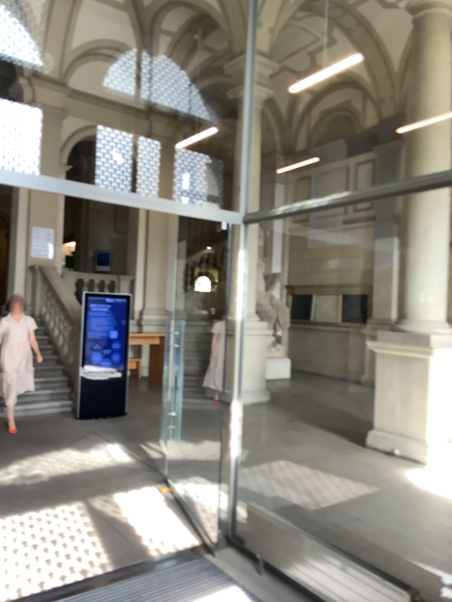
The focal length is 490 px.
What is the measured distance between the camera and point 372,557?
334cm

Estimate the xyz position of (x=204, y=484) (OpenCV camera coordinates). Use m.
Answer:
(-0.19, 1.75, 4.52)

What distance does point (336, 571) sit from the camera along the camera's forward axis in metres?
2.52

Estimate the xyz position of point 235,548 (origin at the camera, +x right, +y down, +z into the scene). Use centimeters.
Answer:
(7, 175, 339)

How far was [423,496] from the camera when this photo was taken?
4.41m

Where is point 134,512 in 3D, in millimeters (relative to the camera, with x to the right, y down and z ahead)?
(-708, 1702, 3832)

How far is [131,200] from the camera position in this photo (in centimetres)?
318

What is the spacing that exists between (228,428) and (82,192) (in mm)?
1913

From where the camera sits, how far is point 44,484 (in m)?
4.30

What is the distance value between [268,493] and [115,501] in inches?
52.6

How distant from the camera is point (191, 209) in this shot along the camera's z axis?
3.41m

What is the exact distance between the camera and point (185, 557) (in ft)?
10.6

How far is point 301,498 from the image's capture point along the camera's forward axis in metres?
4.29

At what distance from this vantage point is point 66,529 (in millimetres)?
3512
